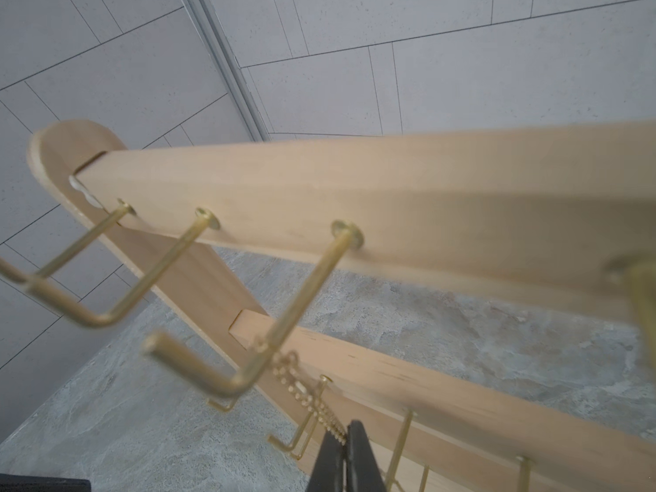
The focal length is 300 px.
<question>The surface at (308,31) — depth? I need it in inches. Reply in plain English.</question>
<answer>I'd estimate 18.5 inches.</answer>
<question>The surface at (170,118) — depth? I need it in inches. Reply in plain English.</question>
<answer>I'd estimate 22.2 inches.</answer>
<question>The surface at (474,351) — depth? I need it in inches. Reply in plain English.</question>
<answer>I'd estimate 11.5 inches.</answer>
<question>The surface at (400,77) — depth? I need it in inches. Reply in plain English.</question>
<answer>I'd estimate 16.8 inches.</answer>
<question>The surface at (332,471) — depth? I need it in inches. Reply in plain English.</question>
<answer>I'd estimate 2.7 inches.</answer>
